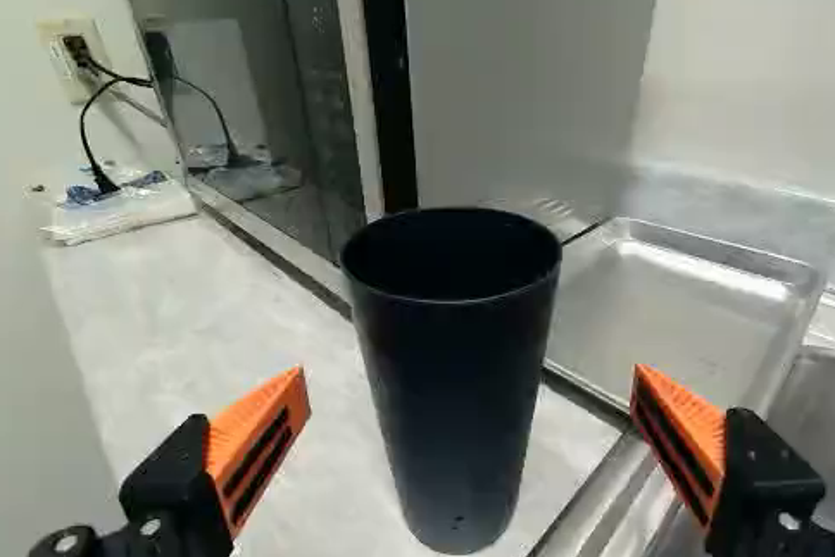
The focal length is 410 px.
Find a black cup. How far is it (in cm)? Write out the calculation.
Pixel: (456, 283)
Opposite edges: (451, 209), (451, 552)
Size in the image = 552 - 209 = 343 px
Actual size: about 18.0 cm
Depth = focal length * actual size / size in the image = 410 * 18.0 / 343 = 21.5 cm
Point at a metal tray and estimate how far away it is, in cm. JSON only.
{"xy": [701, 309], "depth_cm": 43.2}
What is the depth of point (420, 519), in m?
0.21
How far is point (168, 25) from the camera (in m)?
0.42
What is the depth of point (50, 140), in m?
0.61
